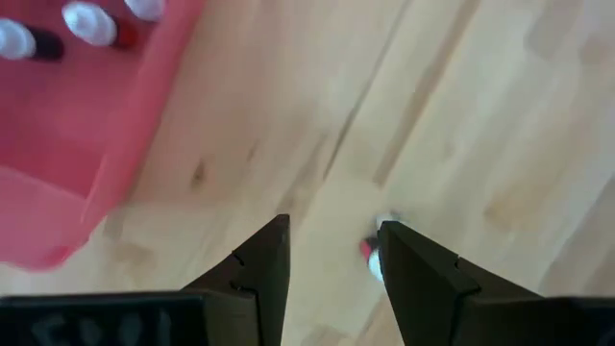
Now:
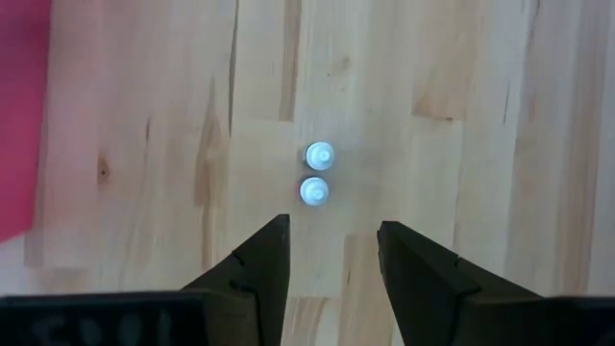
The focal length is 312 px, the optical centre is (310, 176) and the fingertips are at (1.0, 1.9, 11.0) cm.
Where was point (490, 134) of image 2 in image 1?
[534, 252]
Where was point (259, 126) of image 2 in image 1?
[352, 181]
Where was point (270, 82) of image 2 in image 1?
[378, 145]
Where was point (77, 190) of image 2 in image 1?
[170, 185]
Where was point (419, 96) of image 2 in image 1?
[494, 202]
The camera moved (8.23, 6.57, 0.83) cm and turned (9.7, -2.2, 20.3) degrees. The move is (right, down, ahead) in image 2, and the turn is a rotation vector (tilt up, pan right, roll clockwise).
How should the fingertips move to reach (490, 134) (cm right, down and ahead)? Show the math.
Same point in image 1: (534, 252)
Lens distortion: small
With the camera's turn undone = (534, 252) rotated by (-9.7, 2.2, -20.3) degrees = (584, 220)
Parallax in x = 584 − 490 = 94 px
Pixels from centre = 584 − 310 = 274 px
Depth = (focal length × move right − pixels from centre × move ahead) / parallax = (312 × 8.23 − 274 × 0.83) / 94 = (2567.76 − 227.42) / 94 = 2340.34 / 94 = 24.9 cm
Right of the camera = (x − centre x) × depth / focal length = (490 − 310) × 24.9 / 312 = 14.4 cm
Down from the camera = (y − centre y) × depth / focal length = (134 − 176) × 24.9 / 312 = -3.4 cm
Offset = (right, down, depth) − fingertips = (14.4, -3.4, 24.9) − (1.0, 1.9, 11.0) = (13.4, -5.3, 13.9) cm
Between the fingers? no
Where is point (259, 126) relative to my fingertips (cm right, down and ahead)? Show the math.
Same point in image 1: (352, 181)
Lens distortion: small
With the camera's turn undone = (352, 181) rotated by (-9.7, 2.2, -20.3) degrees = (373, 216)
Parallax in x = 373 − 259 = 114 px
Pixels from centre = 373 − 310 = 63 px
Depth = (focal length × move right − pixels from centre × move ahead) / parallax = (312 × 8.23 − 63 × 0.83) / 114 = (2567.76 − 52.29) / 114 = 2515.47 / 114 = 22.1 cm
Right of the camera = (x − centre x) × depth / focal length = (259 − 310) × 22.1 / 312 = -3.6 cm
Down from the camera = (y − centre y) × depth / focal length = (126 − 176) × 22.1 / 312 = -3.5 cm
Offset = (right, down, depth) − fingertips = (-3.6, -3.5, 22.1) − (1.0, 1.9, 11.0) = (-4.6, -5.4, 11.1) cm
Between the fingers? no
